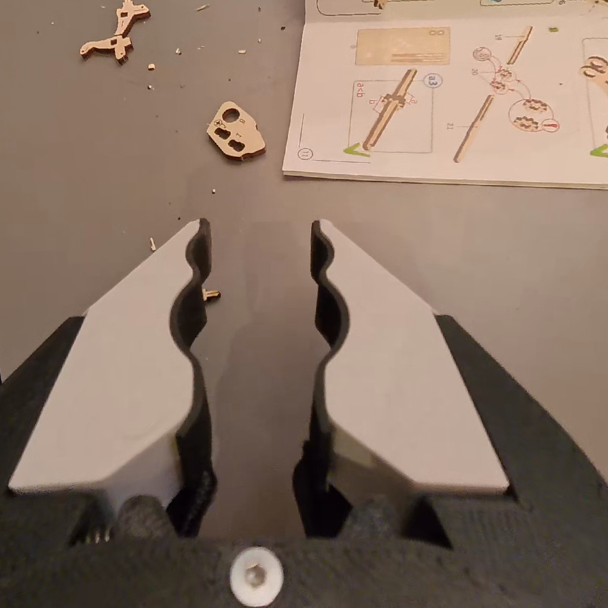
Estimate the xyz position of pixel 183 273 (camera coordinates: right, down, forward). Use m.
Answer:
(-0.029, -0.008, 0.102)

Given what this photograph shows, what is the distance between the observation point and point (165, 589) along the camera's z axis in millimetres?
50

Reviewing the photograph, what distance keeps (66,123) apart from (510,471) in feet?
0.749

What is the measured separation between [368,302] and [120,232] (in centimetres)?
12.9

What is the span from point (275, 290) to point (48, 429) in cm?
11.0

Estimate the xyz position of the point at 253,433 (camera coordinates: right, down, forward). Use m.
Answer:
(-0.019, 0.043, 0.156)

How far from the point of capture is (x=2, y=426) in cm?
6.7

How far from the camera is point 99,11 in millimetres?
226

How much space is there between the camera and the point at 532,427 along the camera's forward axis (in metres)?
0.077

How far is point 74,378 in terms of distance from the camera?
2.99 inches

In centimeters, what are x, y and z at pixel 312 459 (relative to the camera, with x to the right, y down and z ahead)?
(0.1, 5.0, 15.2)

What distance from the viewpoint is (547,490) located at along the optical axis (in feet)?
0.224

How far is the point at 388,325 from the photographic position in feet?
0.308

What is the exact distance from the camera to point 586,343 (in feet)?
0.523

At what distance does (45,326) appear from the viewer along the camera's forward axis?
172 mm
